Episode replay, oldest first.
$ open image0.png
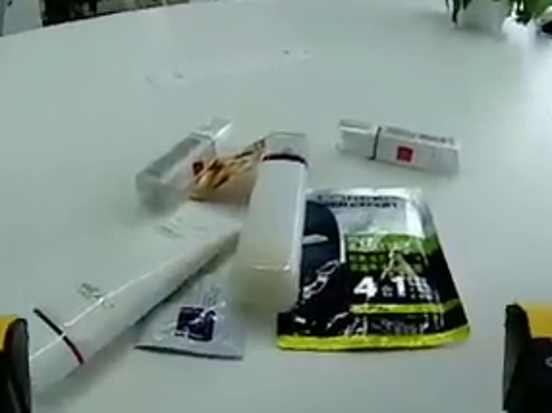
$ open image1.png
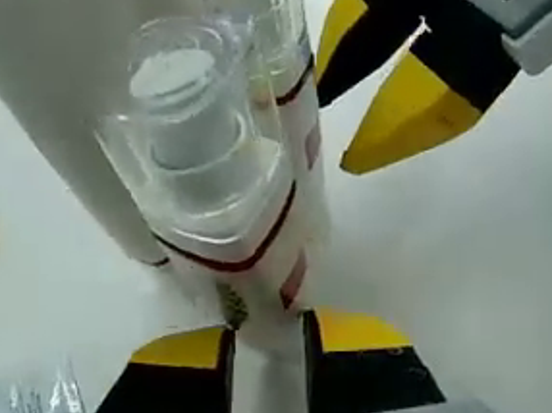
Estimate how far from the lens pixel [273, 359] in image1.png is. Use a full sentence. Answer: Measured from the camera, pixel [273, 359] in image1.png is 0.149 m away.
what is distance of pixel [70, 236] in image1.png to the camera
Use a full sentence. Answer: Measured from the camera, pixel [70, 236] in image1.png is 0.193 m away.
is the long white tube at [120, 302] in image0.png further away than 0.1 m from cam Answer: Yes
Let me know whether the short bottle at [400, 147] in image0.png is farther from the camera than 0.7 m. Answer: No
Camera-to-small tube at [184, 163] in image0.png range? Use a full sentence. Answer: The picture puts the small tube at [184, 163] in image0.png at a depth of 0.331 m.
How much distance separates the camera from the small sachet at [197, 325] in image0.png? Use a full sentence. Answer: The distance from the camera to the small sachet at [197, 325] in image0.png is 0.238 m.
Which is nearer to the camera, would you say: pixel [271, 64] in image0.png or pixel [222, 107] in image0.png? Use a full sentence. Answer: Between pixel [222, 107] in image0.png and pixel [271, 64] in image0.png, the nearer to the camera turns out to be pixel [222, 107] in image0.png.
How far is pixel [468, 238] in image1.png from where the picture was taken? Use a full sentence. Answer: Pixel [468, 238] in image1.png is at a depth of 0.165 m.
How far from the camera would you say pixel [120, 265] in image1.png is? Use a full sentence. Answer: From the lens, pixel [120, 265] in image1.png is about 0.181 m away.
